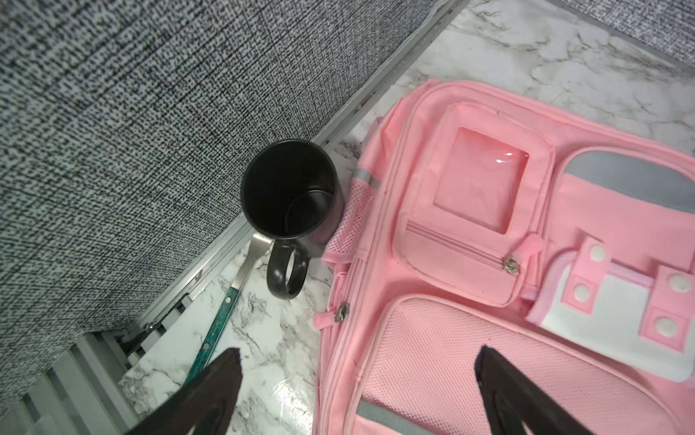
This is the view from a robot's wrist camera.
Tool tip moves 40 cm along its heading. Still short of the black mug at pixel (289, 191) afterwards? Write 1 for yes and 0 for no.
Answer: 0
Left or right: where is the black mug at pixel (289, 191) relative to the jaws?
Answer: left
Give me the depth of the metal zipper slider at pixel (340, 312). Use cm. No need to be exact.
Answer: approx. 19 cm
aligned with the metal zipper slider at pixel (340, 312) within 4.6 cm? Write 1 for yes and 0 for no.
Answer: 0
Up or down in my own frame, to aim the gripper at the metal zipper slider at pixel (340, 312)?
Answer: down
